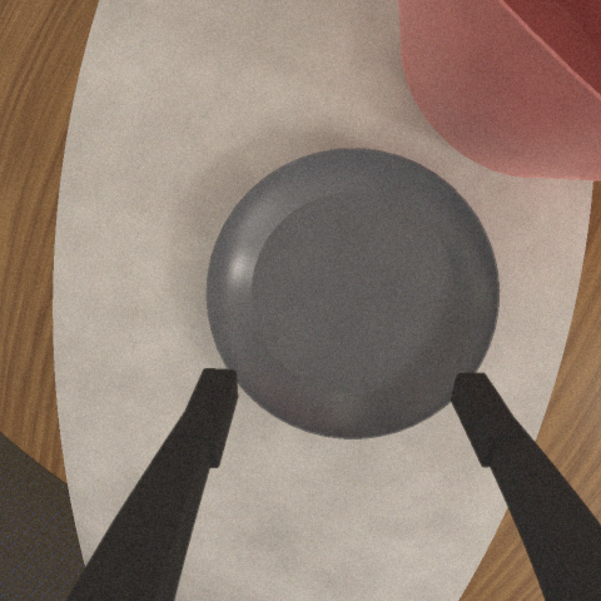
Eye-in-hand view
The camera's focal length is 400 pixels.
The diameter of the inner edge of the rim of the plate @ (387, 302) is 14.6 centimeters.
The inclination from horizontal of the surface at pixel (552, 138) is 83 deg.
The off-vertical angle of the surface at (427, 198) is 52 deg.
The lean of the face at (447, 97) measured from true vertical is 7 deg.
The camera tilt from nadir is 12 deg.
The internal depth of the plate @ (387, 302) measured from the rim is 1.8 centimeters.
